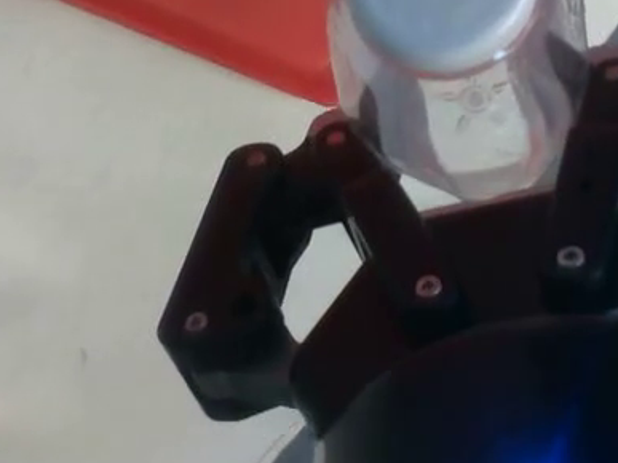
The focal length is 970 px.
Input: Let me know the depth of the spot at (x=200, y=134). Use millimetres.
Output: Depth: 448 millimetres.
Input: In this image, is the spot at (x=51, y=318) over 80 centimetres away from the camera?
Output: Nope.
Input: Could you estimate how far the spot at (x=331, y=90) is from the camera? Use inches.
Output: Roughly 18.4 inches.
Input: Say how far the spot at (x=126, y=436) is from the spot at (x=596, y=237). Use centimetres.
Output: About 49.2 centimetres apart.
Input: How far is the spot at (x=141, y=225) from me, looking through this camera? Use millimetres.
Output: 463 millimetres.
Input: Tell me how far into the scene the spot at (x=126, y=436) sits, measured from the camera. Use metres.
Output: Roughly 0.587 metres from the viewpoint.
